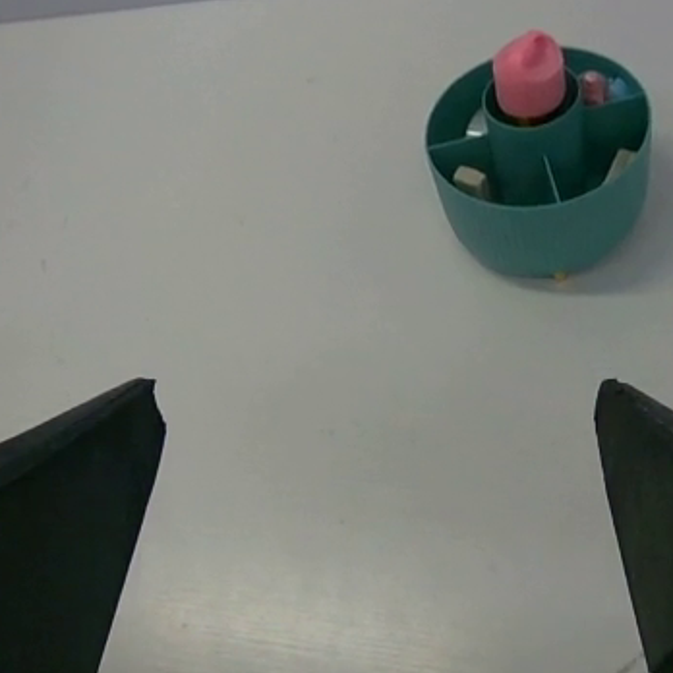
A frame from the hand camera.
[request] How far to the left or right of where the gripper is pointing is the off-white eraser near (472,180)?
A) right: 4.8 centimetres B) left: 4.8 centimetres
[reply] A)
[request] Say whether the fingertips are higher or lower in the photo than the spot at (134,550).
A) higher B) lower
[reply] A)
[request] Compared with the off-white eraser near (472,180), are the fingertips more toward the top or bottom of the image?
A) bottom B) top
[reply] A)
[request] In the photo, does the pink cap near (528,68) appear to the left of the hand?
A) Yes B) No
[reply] B)
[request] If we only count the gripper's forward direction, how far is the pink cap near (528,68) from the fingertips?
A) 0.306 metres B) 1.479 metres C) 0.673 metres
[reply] A)
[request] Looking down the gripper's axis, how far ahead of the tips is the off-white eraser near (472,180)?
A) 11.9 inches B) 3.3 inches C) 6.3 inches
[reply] A)
